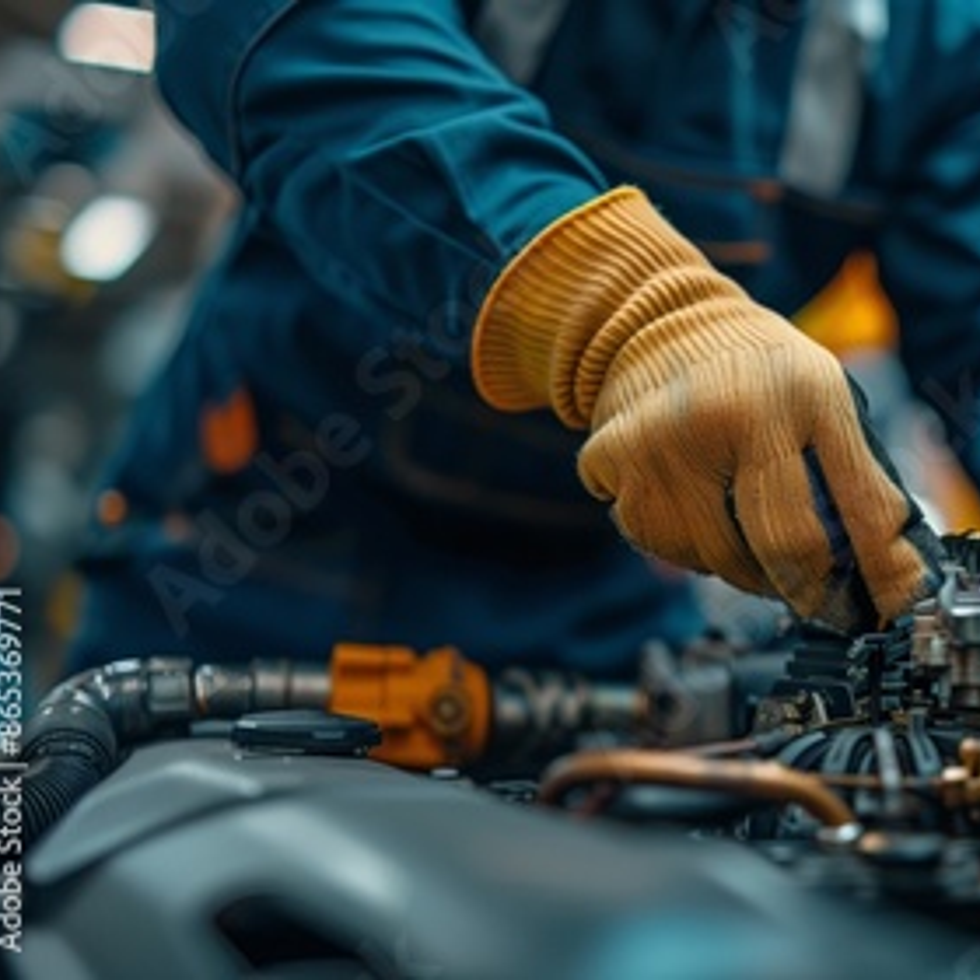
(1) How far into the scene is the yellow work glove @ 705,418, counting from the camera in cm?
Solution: 93.1 centimetres
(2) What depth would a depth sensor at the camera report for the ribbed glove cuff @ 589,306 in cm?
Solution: 96.6 centimetres
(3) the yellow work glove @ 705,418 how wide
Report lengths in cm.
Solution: 9.8 centimetres
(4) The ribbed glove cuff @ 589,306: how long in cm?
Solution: 9.7 centimetres
